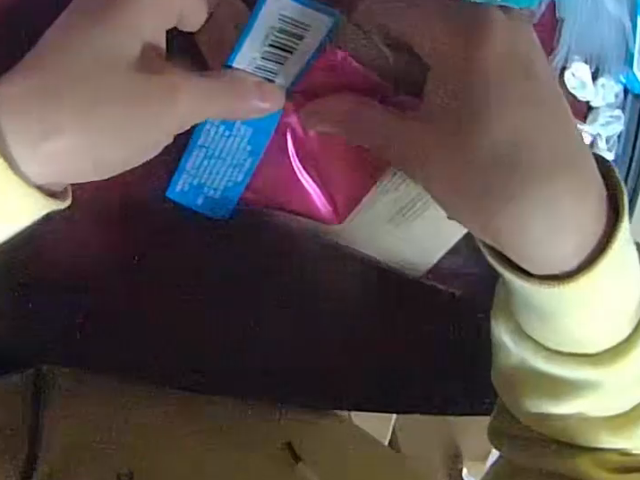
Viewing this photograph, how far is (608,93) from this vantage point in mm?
383

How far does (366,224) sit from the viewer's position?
0.876ft

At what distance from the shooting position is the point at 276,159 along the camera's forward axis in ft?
0.755

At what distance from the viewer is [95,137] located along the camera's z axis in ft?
0.482

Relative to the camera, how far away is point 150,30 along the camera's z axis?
0.164m

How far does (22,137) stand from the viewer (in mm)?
138

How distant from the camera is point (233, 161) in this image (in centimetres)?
22.6
